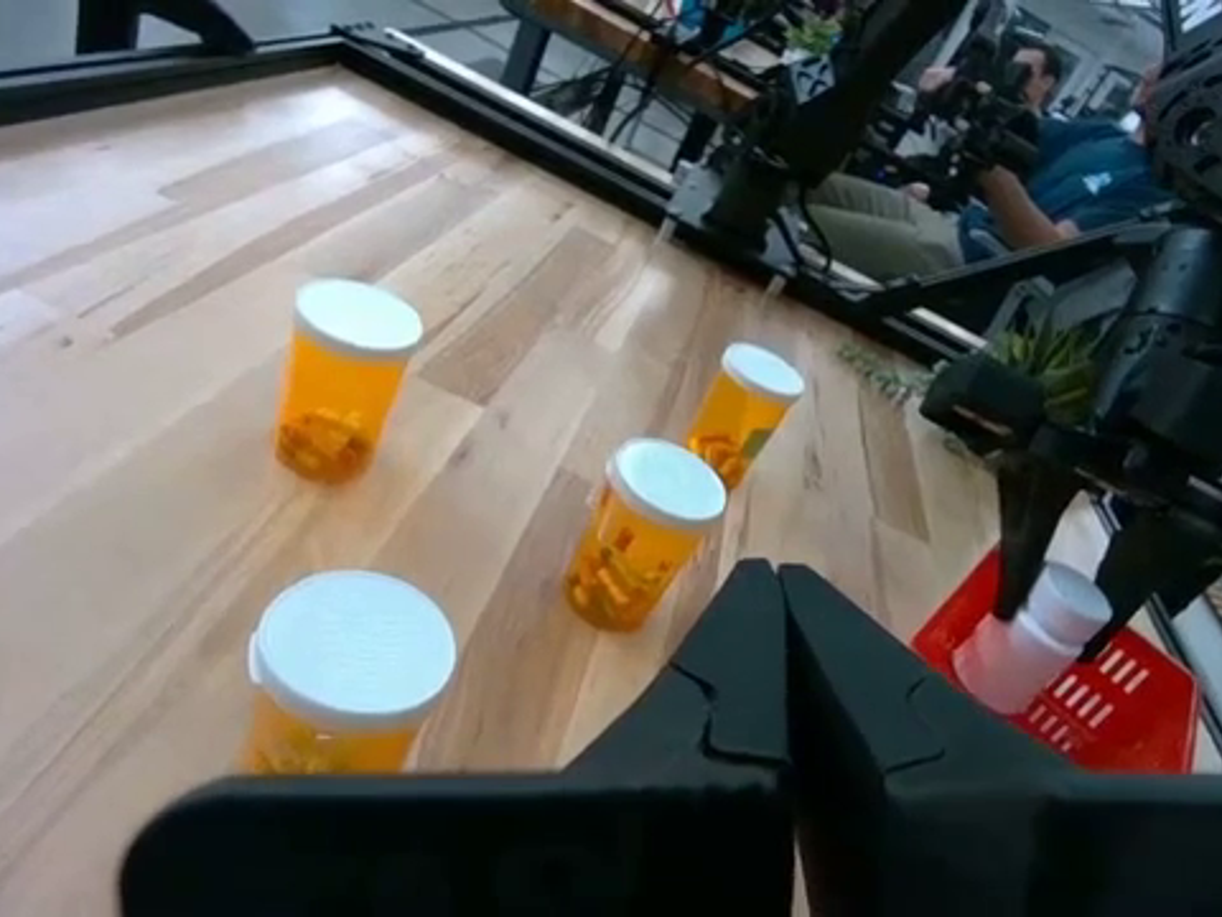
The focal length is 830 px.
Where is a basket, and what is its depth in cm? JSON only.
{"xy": [1113, 714], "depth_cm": 39.3}
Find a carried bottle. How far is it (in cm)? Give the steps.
Pixel: (1022, 650)
Edges: (1013, 619), (1064, 669)
Size in pixels = sqrt((1064 - 1013)^2 + (669 - 619)^2) = 71 px
Real size: about 3.2 cm
Depth = focal length * real size / size in pixels = 830 * 3.2 / 71 = 37.4 cm
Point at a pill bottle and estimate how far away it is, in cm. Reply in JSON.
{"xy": [350, 658], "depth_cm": 19.1}
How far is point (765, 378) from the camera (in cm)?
42.0
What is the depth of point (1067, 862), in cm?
3.8
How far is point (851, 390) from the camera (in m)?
0.64
